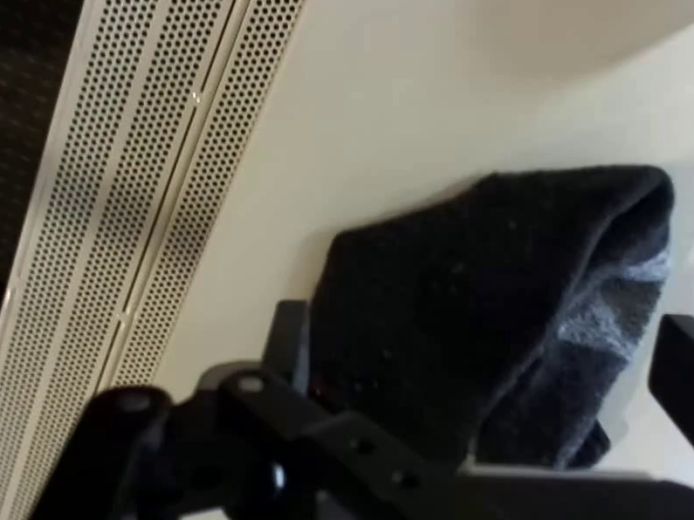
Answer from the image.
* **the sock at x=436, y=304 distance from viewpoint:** 0.206 meters
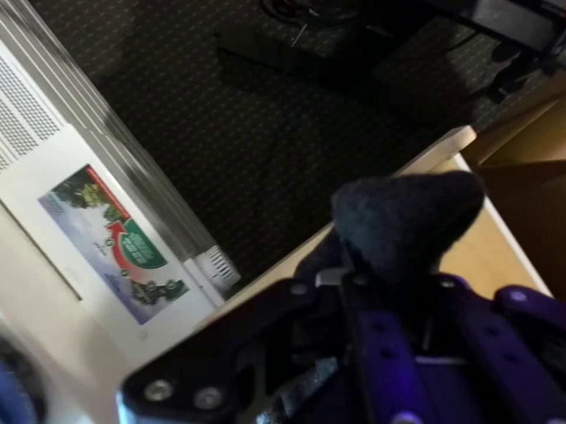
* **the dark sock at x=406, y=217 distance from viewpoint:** 0.123 meters
